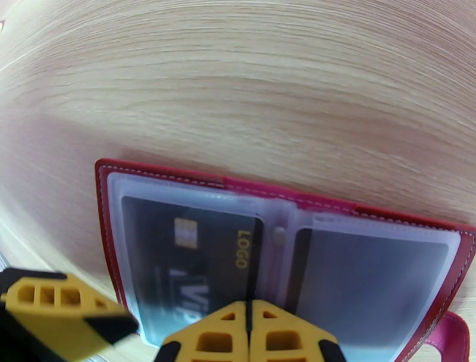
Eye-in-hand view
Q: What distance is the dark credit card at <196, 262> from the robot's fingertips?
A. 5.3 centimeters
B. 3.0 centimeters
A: B. 3.0 centimeters
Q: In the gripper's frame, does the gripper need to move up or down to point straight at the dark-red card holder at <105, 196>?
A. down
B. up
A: B. up
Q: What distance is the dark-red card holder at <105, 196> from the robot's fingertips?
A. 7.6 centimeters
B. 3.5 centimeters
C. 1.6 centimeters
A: A. 7.6 centimeters
